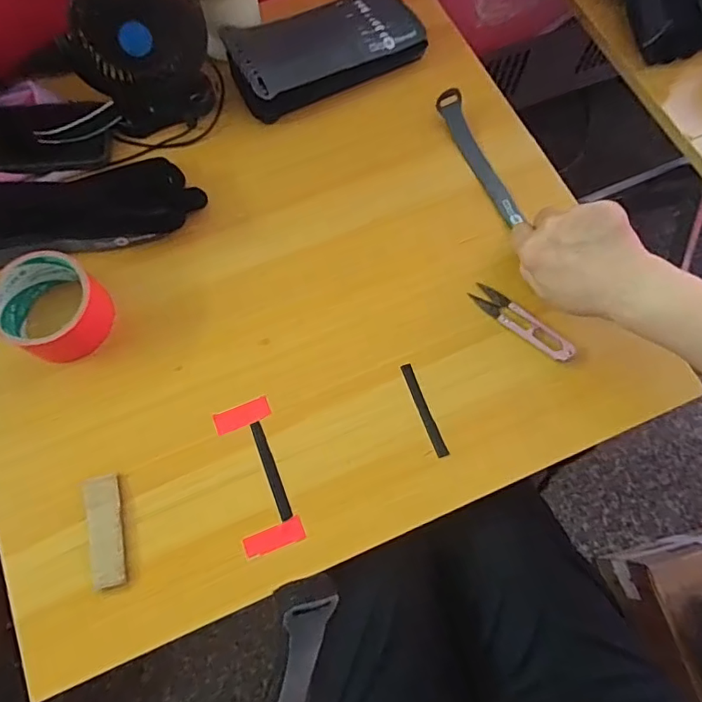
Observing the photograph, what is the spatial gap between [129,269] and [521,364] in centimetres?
37.1

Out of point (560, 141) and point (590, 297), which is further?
point (560, 141)

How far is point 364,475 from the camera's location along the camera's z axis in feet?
1.406

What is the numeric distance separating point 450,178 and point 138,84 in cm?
32.6

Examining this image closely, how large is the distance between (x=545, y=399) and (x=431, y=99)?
32.6 centimetres

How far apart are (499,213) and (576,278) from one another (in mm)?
125

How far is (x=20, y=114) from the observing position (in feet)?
1.981

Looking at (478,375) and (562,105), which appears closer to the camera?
(478,375)

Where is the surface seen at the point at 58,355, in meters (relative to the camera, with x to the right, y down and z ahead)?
(-0.263, 0.004, 0.447)

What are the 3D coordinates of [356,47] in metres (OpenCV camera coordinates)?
(0.005, -0.318, 0.535)

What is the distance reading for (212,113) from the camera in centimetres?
54.1

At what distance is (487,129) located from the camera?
537 mm

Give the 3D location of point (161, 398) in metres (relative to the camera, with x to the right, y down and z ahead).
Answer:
(-0.170, 0.042, 0.449)

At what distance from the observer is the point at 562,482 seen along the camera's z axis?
984 millimetres

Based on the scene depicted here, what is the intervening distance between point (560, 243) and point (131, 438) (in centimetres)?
39.2

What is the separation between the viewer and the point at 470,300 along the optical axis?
477mm

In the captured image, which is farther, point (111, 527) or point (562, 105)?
point (562, 105)

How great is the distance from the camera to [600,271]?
39.8 centimetres

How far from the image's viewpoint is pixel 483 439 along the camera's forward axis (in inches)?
17.31

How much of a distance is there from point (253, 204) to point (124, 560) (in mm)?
344

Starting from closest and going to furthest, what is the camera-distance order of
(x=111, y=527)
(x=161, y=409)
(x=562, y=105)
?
(x=111, y=527)
(x=161, y=409)
(x=562, y=105)

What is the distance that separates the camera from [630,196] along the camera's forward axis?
1226mm

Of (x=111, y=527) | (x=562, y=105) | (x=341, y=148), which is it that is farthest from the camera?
(x=562, y=105)
